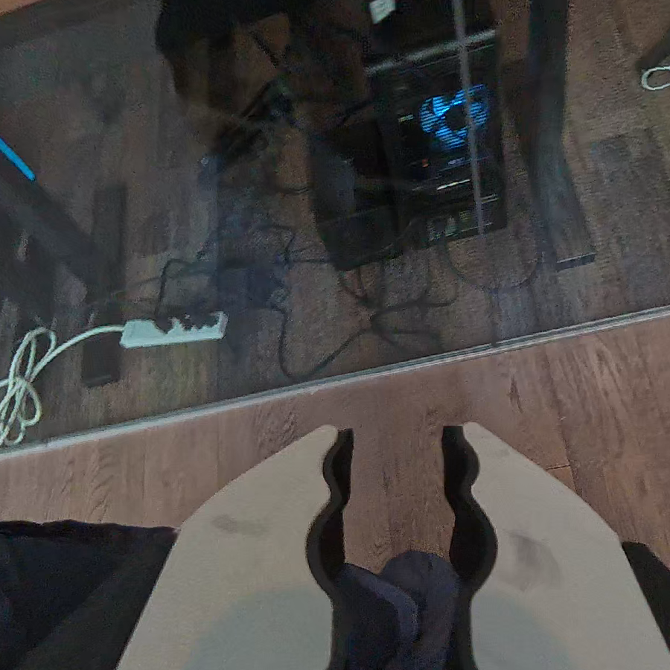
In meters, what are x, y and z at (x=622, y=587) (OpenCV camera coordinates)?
(0.041, 0.035, 0.075)

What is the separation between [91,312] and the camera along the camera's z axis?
1487 millimetres

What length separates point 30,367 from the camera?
1.467 meters

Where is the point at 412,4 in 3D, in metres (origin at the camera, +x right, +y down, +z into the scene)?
(0.118, -0.432, 0.946)

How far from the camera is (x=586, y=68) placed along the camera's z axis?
4.832ft

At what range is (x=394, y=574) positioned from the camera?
1.821 ft

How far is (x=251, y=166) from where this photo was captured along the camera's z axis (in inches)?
54.46

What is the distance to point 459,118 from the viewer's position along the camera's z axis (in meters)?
1.109

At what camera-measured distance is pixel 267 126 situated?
1.326 m

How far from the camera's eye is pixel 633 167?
1.290 metres

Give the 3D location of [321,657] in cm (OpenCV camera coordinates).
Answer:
(-0.2, 4.0, 6.8)

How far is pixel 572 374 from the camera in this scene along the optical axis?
107.6 cm
